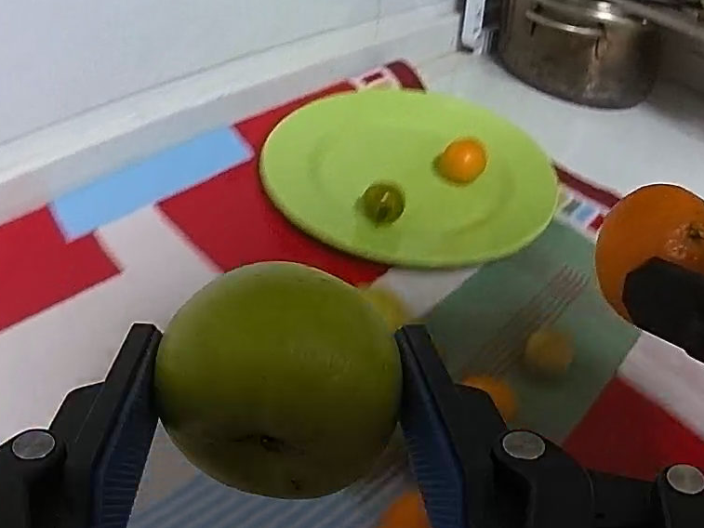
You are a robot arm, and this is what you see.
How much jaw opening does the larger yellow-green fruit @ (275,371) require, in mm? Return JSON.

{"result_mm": 45}

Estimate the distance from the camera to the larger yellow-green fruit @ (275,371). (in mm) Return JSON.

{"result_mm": 92}

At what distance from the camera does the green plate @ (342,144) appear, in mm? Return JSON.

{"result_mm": 451}

